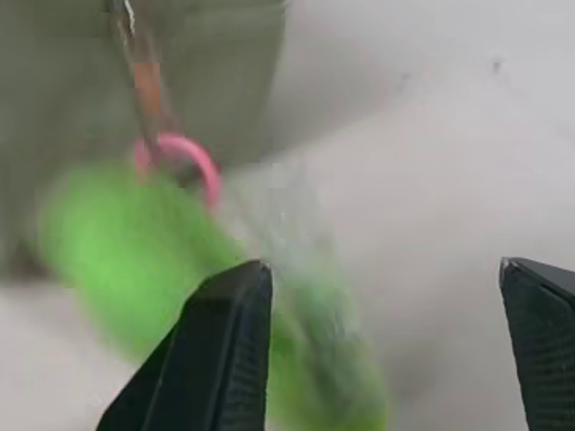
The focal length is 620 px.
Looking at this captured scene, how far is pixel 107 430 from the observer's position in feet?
0.21

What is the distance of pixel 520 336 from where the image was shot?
0.09 meters

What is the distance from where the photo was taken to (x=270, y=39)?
0.586 ft

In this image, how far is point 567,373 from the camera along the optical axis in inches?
2.88

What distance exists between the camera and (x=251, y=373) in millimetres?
77

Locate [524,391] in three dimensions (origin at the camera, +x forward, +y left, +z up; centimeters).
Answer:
(9.0, -3.5, -2.6)

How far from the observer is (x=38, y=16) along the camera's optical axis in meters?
0.13

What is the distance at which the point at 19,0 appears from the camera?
5.11 inches

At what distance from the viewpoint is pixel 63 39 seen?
14.0 centimetres

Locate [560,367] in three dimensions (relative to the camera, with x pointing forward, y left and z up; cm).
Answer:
(7.6, -3.5, -1.9)

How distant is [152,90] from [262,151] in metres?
0.06

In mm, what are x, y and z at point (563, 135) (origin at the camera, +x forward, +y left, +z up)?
(254, -117, 34)

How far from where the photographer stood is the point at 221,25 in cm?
16.4
